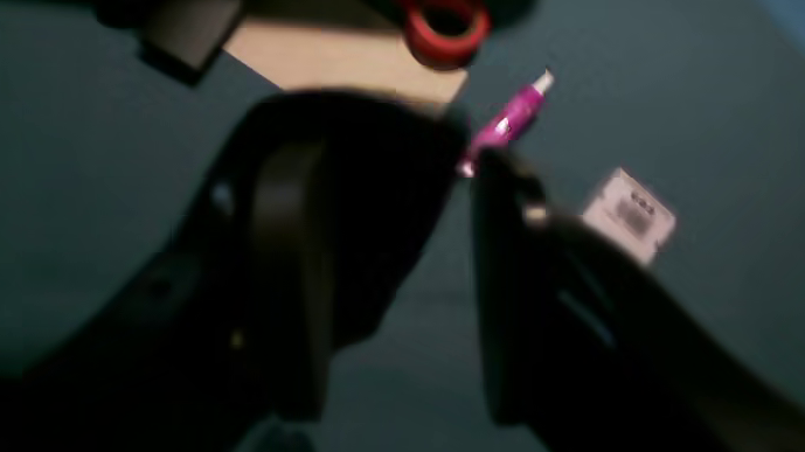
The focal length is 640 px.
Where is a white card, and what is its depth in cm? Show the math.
Location: (626, 214)
Edge pixels: (597, 191), (664, 242)
Apparent size = sqrt((664 - 597)^2 + (242 - 191)^2) = 84 px
True size ≈ 4.9 cm
Depth = focal length * true size / apparent size = 640 * 4.9 / 84 = 37.3 cm
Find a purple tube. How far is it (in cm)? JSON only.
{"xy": [507, 126], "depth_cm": 37.4}
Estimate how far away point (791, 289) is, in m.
0.39
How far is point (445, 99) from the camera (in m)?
0.38
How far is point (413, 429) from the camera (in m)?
0.32
